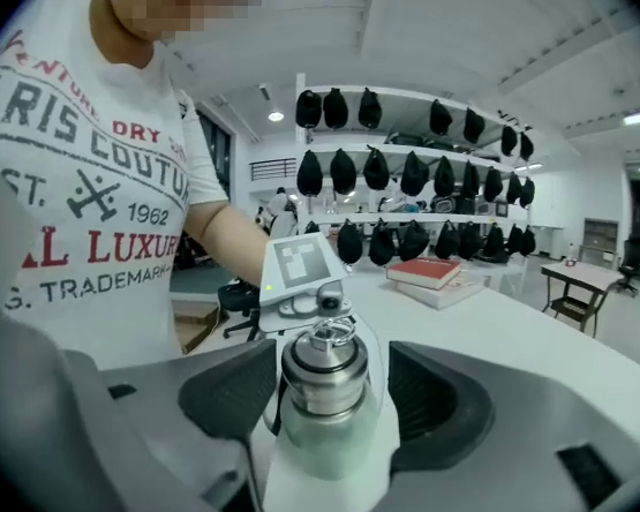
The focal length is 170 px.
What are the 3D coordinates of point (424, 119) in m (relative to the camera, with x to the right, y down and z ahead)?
(0.807, -1.077, 1.016)

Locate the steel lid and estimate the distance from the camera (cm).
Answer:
[323, 370], 7.8 cm

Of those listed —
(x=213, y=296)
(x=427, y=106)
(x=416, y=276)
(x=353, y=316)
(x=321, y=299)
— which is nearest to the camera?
(x=321, y=299)

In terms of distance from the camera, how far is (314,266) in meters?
0.172

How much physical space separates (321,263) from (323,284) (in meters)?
0.022

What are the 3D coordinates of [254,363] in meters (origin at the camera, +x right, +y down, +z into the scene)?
(-0.032, 0.051, 0.073)

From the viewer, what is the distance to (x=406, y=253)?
95.1 cm

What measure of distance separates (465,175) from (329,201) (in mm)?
932

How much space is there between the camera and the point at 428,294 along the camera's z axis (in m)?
0.394

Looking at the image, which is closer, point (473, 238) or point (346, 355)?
point (346, 355)

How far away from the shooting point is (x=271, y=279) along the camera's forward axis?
0.517ft

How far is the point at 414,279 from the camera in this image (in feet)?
1.448

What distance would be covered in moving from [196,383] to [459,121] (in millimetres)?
1776

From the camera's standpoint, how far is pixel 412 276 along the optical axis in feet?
1.468

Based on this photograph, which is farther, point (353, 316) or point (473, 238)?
point (473, 238)

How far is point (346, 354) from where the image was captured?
0.087m

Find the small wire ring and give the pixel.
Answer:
[328, 334]

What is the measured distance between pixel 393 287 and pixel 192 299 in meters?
2.500

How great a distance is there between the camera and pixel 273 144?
19.411ft
